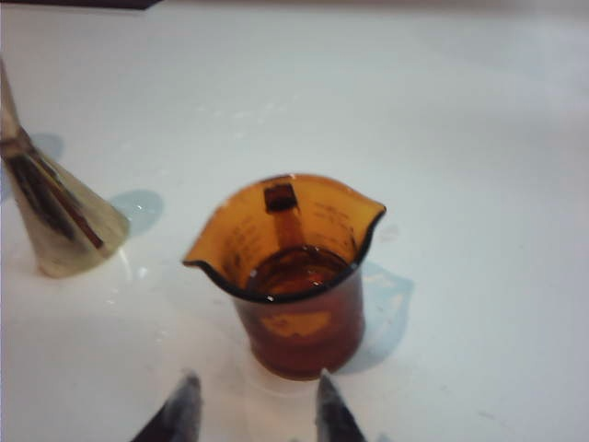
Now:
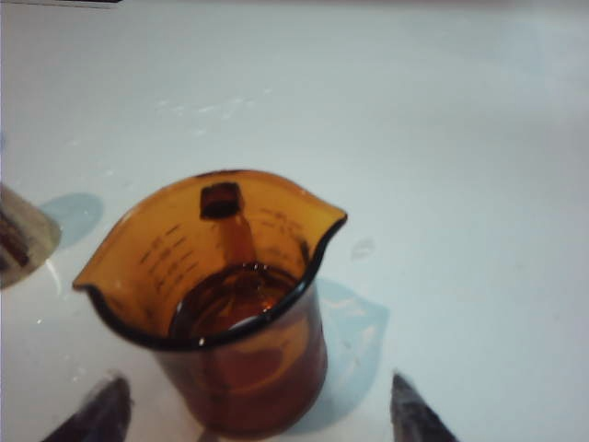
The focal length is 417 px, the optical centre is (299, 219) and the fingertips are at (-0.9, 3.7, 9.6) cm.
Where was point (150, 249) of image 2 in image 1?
[231, 234]
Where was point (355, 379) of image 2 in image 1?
[388, 334]
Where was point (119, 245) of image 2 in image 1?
[210, 232]
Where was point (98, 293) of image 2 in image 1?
[207, 265]
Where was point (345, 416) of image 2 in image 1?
[381, 361]
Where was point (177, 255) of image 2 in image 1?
[249, 239]
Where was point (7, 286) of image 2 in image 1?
[88, 269]
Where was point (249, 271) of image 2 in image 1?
[301, 252]
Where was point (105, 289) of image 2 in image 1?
[209, 263]
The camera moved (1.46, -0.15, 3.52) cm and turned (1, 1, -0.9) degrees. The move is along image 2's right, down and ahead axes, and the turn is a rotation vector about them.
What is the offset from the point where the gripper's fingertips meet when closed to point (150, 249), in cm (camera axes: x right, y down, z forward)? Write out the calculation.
Match in image 1: (231, 234)
Lens distortion: small
With the camera's turn undone = (231, 234) rotated by (-1, -1, 0.9) degrees = (223, 240)
Disparity in x = 223 - 150 = 73 px
Pixels from centre = 223 - 299 = -76 px
Depth = (focal length * move right - pixels from centre * move ahead) / disparity = (417 * 1.46 - (-76) * 3.52) / 73 = (608.82 - (-267.52)) / 73 = 876.34 / 73 = 12.0 cm
Right of the camera = (x - centre x) * depth / focal length = (150 - 299) * 12.0 / 417 = -4.3 cm
Down from the camera = (y - centre y) * depth / focal length = (249 - 219) * 12.0 / 417 = 0.9 cm
Offset = (right, down, depth) - fingertips = (-4.3, 0.9, 12.0) - (-0.9, 3.7, 9.6) = (-3.4, -2.8, 2.4) cm
Would closing now pinch that exact spot? no
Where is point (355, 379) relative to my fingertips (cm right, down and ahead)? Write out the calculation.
Match in image 1: (388, 334)
Lens distortion: small
With the camera's turn undone = (388, 334) rotated by (-1, -1, 0.9) degrees = (379, 343)
Disparity in y = 343 - 379 = -36 px
Pixels from centre = 343 - 219 = 124 px
Depth = (focal length * move down - pixels from centre * move ahead) / disparity = (417 * (-0.15) - 124 * 3.52) / (-36) = (-62.55 - 436.48) / (-36) = -499.03 / (-36) = 13.9 cm
Right of the camera = (x - centre x) * depth / focal length = (355 - 299) * 13.9 / 417 = 1.9 cm
Down from the camera = (y - centre y) * depth / focal length = (379 - 219) * 13.9 / 417 = 5.3 cm
Offset = (right, down, depth) - fingertips = (1.9, 5.3, 13.9) - (-0.9, 3.7, 9.6) = (2.8, 1.6, 4.3) cm
Would closing now pinch that exact spot? no
